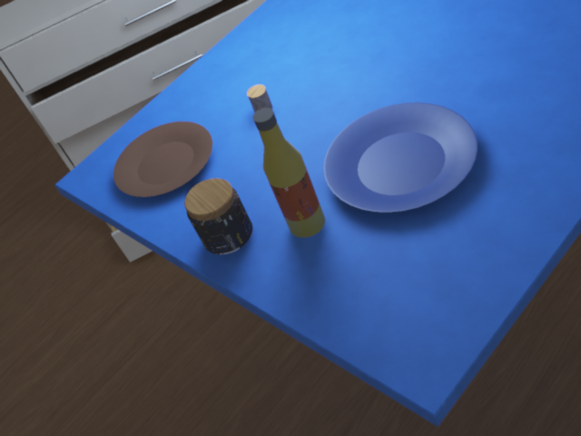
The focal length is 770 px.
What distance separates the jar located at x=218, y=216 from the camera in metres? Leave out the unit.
1.17
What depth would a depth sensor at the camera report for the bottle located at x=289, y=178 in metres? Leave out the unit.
1.11
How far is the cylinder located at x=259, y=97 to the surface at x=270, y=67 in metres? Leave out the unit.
0.15
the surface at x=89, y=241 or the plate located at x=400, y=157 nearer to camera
plate located at x=400, y=157
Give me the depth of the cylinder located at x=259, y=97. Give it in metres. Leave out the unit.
1.41
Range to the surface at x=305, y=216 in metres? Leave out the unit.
1.17
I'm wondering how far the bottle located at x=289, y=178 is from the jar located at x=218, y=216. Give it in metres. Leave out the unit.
0.13
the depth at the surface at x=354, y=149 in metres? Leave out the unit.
1.29
